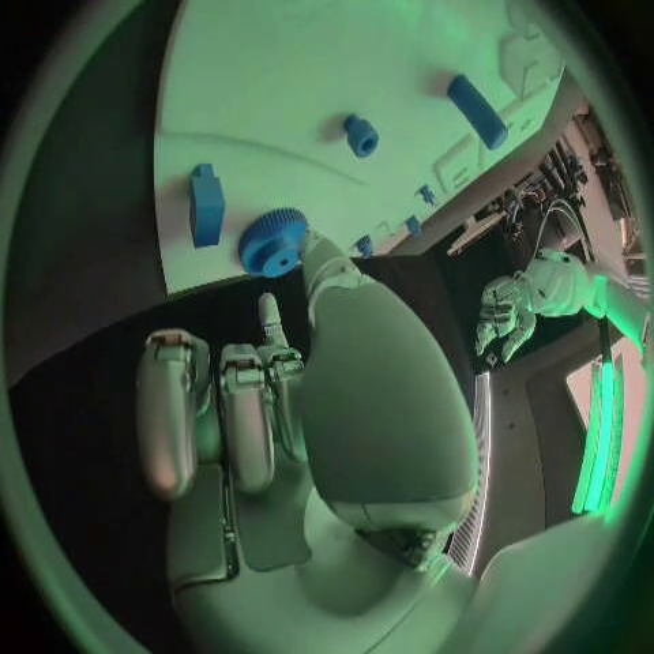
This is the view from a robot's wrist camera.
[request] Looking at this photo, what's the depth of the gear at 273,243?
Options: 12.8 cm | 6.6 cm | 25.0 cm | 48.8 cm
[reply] 12.8 cm
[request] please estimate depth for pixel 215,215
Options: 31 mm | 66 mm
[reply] 66 mm
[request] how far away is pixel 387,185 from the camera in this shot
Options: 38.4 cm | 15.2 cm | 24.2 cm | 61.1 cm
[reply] 15.2 cm
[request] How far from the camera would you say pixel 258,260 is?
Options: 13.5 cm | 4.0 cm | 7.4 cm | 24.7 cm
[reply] 13.5 cm
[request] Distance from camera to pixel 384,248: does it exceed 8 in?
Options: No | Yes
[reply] Yes
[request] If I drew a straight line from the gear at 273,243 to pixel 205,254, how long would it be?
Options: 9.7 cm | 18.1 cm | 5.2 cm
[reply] 5.2 cm
